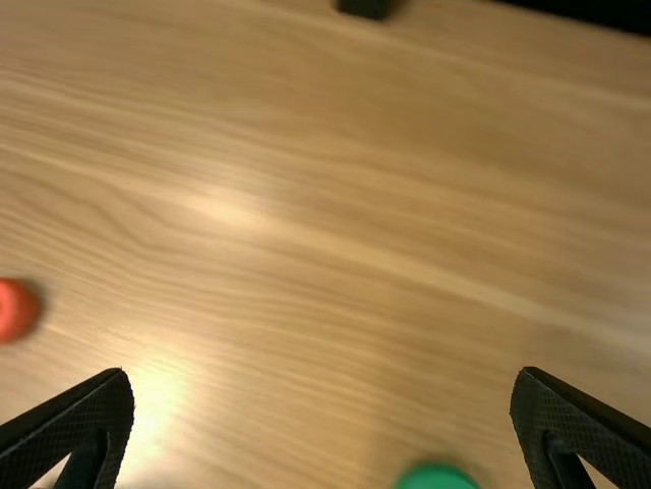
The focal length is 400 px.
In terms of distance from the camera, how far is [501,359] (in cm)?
24.3

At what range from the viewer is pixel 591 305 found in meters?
0.249

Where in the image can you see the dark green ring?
(436, 479)

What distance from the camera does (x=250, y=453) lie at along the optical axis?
9.24 inches

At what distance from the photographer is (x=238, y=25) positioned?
32.0cm

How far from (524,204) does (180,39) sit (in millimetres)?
294

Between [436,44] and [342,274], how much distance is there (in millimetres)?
198

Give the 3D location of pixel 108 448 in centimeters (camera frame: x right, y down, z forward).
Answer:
(-4.6, 4.4, 8.6)

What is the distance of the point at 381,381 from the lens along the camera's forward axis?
242mm

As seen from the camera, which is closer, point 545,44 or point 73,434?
point 73,434

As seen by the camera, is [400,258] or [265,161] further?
[265,161]

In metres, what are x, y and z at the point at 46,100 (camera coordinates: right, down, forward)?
(-0.217, -0.116, 0.310)

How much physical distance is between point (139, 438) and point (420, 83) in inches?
12.24

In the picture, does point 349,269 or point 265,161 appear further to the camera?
point 265,161

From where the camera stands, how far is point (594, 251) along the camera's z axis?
0.258 m

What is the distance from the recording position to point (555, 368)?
0.240 metres

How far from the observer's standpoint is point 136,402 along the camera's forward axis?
0.245 meters

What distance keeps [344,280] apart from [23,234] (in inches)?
9.08
